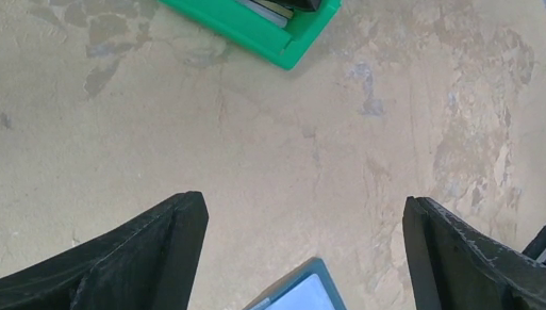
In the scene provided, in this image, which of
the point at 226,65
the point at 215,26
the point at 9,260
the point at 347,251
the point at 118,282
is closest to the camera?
the point at 118,282

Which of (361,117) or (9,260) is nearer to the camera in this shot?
(9,260)

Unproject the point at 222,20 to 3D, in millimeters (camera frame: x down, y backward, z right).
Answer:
(-104, -357, -38)

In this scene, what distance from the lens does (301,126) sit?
414 mm

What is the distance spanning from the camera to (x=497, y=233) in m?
0.509

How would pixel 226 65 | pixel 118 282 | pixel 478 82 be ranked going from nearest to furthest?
pixel 118 282 → pixel 226 65 → pixel 478 82

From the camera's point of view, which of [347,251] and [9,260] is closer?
[9,260]

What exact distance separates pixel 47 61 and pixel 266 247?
215 millimetres

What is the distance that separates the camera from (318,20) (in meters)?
0.354

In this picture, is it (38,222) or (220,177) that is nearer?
(38,222)

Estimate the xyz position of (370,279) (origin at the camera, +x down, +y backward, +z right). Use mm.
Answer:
(117, -431, 93)

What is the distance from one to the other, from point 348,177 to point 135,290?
0.344 m

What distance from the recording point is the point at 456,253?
93 millimetres

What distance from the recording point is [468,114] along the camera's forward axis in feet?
1.657

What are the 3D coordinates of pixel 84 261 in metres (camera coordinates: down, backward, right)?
(0.020, -0.093, -0.036)

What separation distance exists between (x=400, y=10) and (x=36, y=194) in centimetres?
37.6

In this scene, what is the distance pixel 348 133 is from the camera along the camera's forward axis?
434 mm

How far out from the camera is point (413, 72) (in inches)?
18.68

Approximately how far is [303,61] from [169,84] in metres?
0.124

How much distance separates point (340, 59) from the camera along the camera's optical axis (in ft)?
1.433

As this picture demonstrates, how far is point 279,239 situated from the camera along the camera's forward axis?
39.6cm

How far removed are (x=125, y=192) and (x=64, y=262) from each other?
0.264 meters

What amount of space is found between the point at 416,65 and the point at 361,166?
5.28 inches
